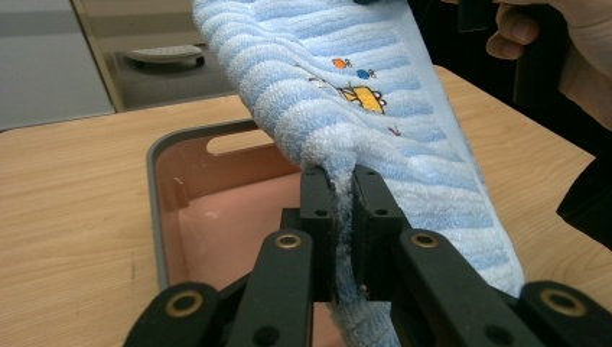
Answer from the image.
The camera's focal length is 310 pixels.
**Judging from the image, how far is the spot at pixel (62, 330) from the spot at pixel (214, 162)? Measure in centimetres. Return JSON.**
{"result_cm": 19.0}

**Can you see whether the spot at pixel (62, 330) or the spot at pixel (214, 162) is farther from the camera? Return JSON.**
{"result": "spot at pixel (214, 162)"}

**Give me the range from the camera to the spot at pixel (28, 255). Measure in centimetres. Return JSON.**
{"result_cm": 29.2}

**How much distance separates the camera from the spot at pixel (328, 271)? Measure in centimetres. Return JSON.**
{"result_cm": 7.9}

